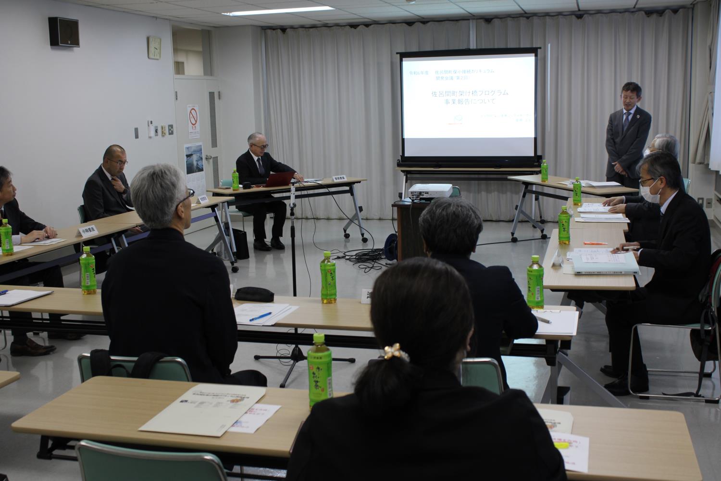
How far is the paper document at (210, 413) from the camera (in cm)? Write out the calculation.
Opposite edges: (138, 429), (265, 388)
True size ≈ 37.3 cm
Size in pixels = √((265 - 138)² + (429 - 388)²) = 133 px
Focal length ≈ 660 px
Distance from the camera = focal length · true size / size in pixels = 660 · 37.3 / 133 = 185.1 cm
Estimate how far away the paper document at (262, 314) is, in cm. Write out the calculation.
Opposite edges: (234, 308), (297, 308)
True size ≈ 27.3 cm
Size in pixels = 297 - 234 = 63 px
Distance from the camera = focal length · true size / size in pixels = 660 · 27.3 / 63 = 286.0 cm
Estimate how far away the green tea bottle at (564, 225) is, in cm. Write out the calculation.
Opposite edges: (564, 205), (563, 245)
True size ≈ 23.5 cm
Size in pixels = √((564 - 563)² + (245 - 205)²) = 40 px
Distance from the camera = focal length · true size / size in pixels = 660 · 23.5 / 40 = 387.8 cm
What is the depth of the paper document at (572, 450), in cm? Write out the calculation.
Opposite edges: (569, 434), (569, 471)
True size ≈ 8.7 cm
Size in pixels = 471 - 434 = 37 px
Distance from the camera = focal length · true size / size in pixels = 660 · 8.7 / 37 = 155.2 cm
